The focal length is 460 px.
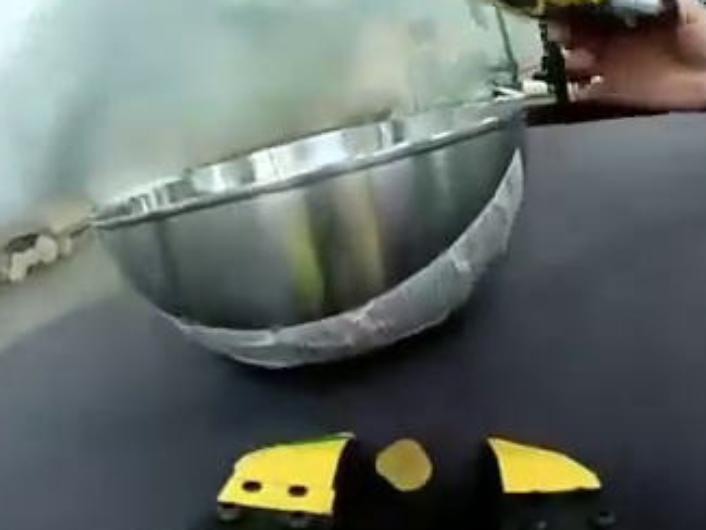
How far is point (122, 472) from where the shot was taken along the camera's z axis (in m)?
0.160

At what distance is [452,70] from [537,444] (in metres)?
1.506

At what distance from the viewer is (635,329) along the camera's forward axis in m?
0.162

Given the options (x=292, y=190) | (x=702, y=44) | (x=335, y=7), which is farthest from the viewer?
(x=335, y=7)

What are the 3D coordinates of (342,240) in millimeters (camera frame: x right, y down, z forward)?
(-3, -7, 123)

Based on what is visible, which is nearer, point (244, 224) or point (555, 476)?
point (555, 476)

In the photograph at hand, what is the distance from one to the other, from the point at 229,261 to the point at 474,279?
84mm

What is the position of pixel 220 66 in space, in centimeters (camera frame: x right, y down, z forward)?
(-21.4, -30.7, 65.2)

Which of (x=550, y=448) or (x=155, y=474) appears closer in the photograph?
(x=550, y=448)

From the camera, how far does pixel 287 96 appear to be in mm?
789

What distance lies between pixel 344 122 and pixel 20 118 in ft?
2.155

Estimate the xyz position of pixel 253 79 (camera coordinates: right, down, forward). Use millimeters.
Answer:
(-173, -307, 712)

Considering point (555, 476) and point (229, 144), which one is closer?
point (555, 476)

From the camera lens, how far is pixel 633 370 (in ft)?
0.464

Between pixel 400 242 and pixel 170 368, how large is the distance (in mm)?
175

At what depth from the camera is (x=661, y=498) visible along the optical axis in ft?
0.295

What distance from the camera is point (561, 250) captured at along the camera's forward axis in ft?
0.821

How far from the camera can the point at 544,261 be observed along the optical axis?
0.243 m

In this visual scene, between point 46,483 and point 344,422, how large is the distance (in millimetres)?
145

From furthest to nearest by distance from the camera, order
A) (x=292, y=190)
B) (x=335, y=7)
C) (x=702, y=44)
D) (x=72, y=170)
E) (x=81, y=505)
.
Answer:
(x=335, y=7) → (x=72, y=170) → (x=702, y=44) → (x=81, y=505) → (x=292, y=190)

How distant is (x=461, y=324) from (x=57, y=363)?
0.952 feet

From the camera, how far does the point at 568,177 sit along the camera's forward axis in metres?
0.397

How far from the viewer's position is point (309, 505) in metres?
0.081
